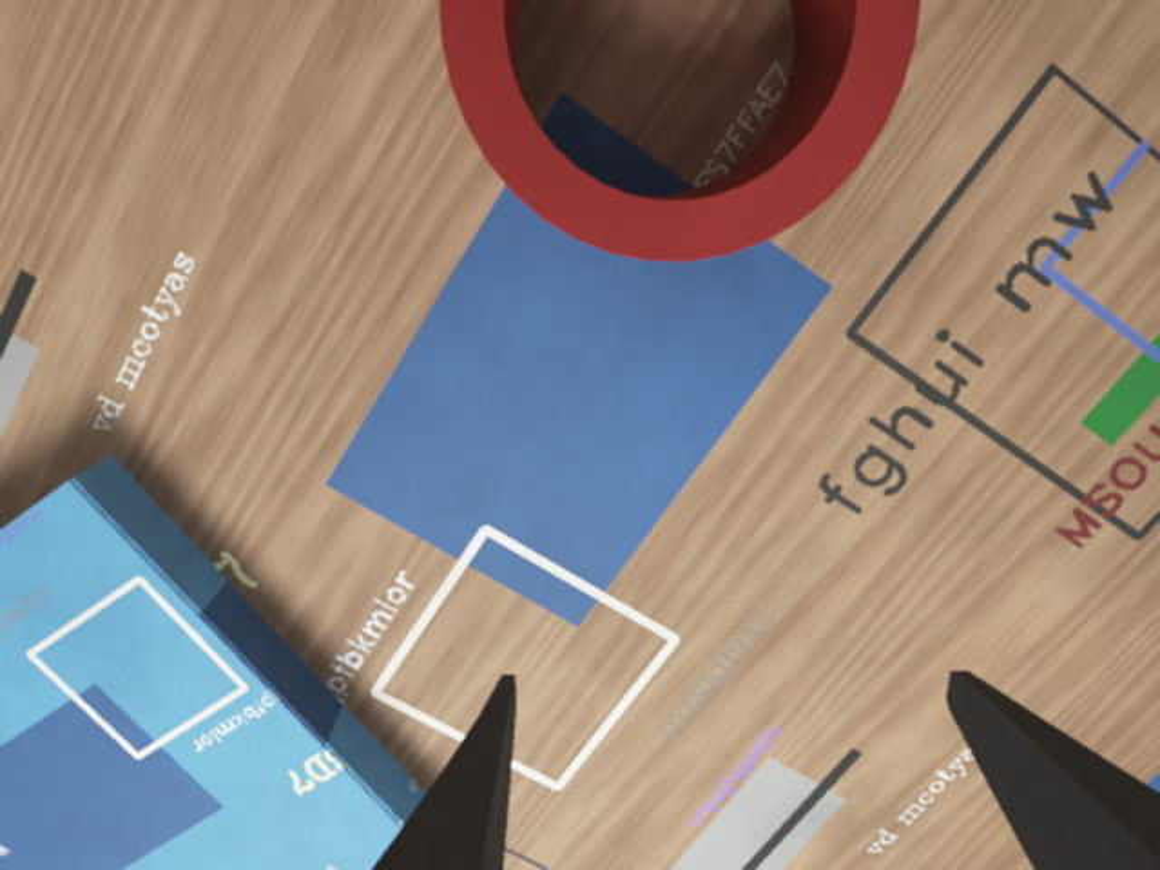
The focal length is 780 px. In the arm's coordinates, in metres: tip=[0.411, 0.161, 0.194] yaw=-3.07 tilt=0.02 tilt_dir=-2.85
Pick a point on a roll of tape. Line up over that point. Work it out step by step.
Roll of tape: at (789, 156)
Where the gripper would land: (654, 454)
Error right in the image ≈ 0.023 m
Error up in the image ≈ 0.089 m
Image right, in the arm's axes = (cos(yaw), sin(yaw)) = (cos(-3.07), sin(-3.07)) = (-0.997, -0.072)
Image up, in the arm's axes = (-sin(yaw), cos(yaw)) = (0.072, -0.997)
Move = error right × image right + error up × image up = 0.023 × (-0.997, -0.072) + 0.089 × (0.072, -0.997) = (-0.017, -0.090) m
New position = tip + move = (0.411, 0.161) + (-0.017, -0.090) = (0.394, 0.071) m
Length of the move = √((-0.017)² + (-0.090)²) = 0.092 m
Already lined up (within 0.02 m)? 0.092 ≥ 0.02, so no
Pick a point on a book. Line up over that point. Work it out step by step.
Book: at (165, 707)
Where the gripper would land: (654, 454)
Error right in the image ≈ -0.158 m
Error up in the image ≈ -0.076 m
Image right, in the arm's axes = (cos(yaw), sin(yaw)) = (cos(-3.07), sin(-3.07)) = (-0.997, -0.072)
Image up, in the arm's axes = (-sin(yaw), cos(yaw)) = (0.072, -0.997)
Move = error right × image right + error up × image up = -0.158 × (-0.997, -0.072) + (-0.076) × (0.072, -0.997) = (0.152, 0.087) m
New position = tip + move = (0.411, 0.161) + (0.152, 0.087) = (0.563, 0.248) m
Length of the move = √(0.152² + 0.087²) = 0.175 m
Already lined up (within 0.02 m)? 0.175 ≥ 0.02, so no
